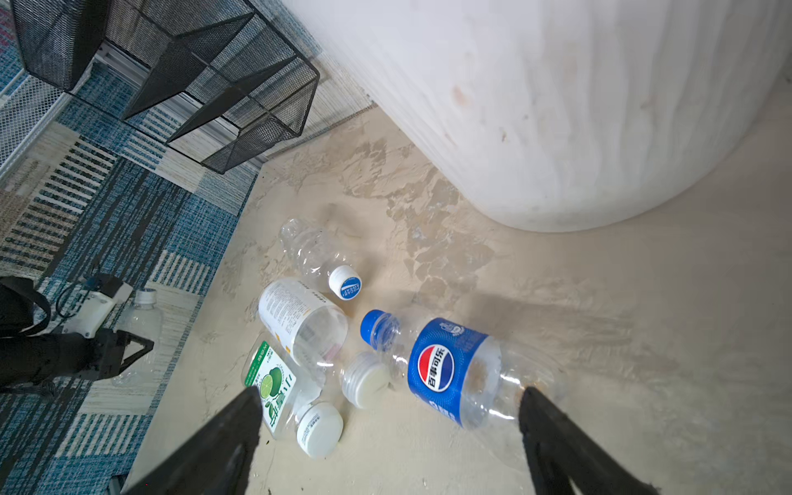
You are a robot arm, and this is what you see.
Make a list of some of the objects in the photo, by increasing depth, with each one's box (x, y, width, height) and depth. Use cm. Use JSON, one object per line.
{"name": "large white container", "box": [284, 0, 508, 231], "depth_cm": 12.1}
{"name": "pepsi plastic bottle", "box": [361, 306, 203, 164], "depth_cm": 16.5}

